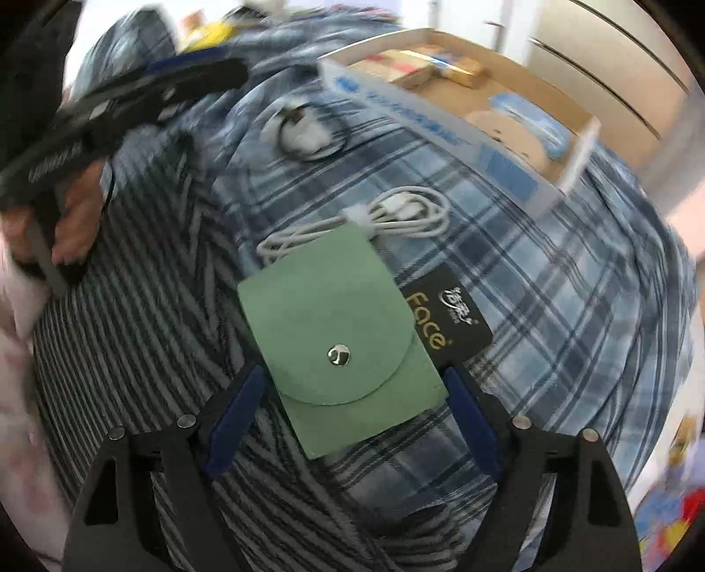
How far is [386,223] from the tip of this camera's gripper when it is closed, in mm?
81

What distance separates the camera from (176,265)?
0.131 metres

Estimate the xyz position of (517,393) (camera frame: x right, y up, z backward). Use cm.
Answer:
(9.3, -5.6, -12.3)

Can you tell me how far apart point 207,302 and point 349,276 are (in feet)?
0.246

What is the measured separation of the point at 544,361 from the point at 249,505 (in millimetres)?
174

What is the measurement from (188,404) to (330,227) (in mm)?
124

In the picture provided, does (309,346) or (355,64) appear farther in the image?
(355,64)

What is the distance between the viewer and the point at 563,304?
13.7 cm

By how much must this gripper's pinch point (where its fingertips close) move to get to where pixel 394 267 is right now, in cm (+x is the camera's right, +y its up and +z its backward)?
(2.4, 5.1, -2.3)

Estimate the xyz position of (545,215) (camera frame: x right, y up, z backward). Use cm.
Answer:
(14.7, 5.9, -16.0)

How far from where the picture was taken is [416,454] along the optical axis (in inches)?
4.63

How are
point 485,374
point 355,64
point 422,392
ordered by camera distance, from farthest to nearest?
point 355,64, point 485,374, point 422,392

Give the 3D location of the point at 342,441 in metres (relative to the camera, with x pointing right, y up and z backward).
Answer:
(-0.004, -0.061, -0.101)

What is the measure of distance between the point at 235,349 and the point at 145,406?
6.6cm

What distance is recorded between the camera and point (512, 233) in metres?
0.156

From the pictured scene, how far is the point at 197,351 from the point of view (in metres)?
0.119

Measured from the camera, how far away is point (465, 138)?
0.502 feet

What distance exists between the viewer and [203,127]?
20.1 centimetres

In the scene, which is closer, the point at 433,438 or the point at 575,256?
the point at 433,438

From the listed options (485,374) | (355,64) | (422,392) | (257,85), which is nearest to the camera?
(422,392)

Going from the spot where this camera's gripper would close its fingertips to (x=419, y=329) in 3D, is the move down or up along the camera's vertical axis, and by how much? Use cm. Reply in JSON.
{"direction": "up", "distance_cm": 2.0}

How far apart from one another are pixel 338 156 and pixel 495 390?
0.611 feet

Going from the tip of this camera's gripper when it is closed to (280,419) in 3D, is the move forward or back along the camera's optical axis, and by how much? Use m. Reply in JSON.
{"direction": "back", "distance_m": 0.019}

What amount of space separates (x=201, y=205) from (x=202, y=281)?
0.059 metres

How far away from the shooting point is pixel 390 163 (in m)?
0.179

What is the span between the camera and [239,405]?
8.2cm

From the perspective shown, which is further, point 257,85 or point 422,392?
point 257,85
